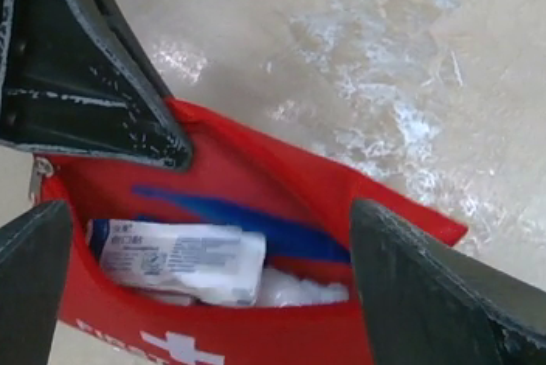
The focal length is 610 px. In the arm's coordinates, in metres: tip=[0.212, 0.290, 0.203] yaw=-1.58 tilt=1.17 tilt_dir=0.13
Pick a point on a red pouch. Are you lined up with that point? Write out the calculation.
Red pouch: at (295, 358)
Where the gripper would land if lowered vertically: (295, 255)
Gap right in the picture ≈ -0.004 m
Gap up in the picture ≈ -0.042 m
Picture right, in the arm's axes = (cos(yaw), sin(yaw)) = (cos(-1.58), sin(-1.58)) = (-0.009, -1.000)
Picture up, in the arm's axes = (-sin(yaw), cos(yaw)) = (1.000, -0.009)
Move = gap right × picture right + gap up × picture up = -0.004 × (-0.009, -1.000) + (-0.042) × (1.000, -0.009) = (-0.042, 0.004) m
Goal = tip + move = (0.212, 0.290) + (-0.042, 0.004) = (0.170, 0.294) m
Distance to move = √((-0.042)² + 0.004²) = 0.042 m
Lined up (within 0.02 m)? 0.042 ≥ 0.02, so no
